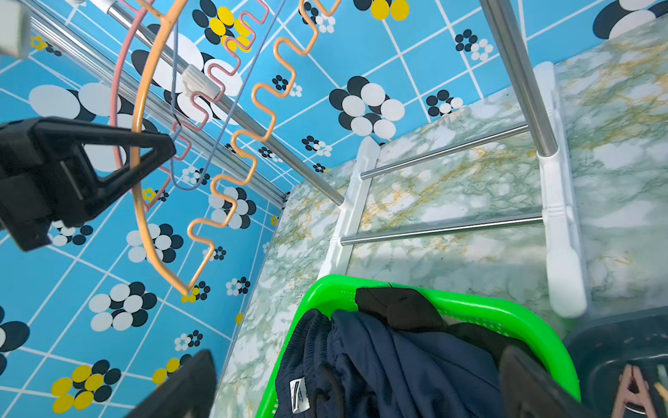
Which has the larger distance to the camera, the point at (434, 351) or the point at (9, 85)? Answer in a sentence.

I'd go with the point at (9, 85).

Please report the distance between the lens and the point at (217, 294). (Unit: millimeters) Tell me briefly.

841 millimetres from the camera.

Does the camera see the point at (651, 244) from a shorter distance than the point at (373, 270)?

Yes

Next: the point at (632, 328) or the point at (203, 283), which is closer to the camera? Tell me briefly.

The point at (632, 328), by the look of it.

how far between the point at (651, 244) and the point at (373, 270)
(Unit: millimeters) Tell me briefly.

~374 millimetres

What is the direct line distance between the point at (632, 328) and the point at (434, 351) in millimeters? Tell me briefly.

Straight line: 168 millimetres.

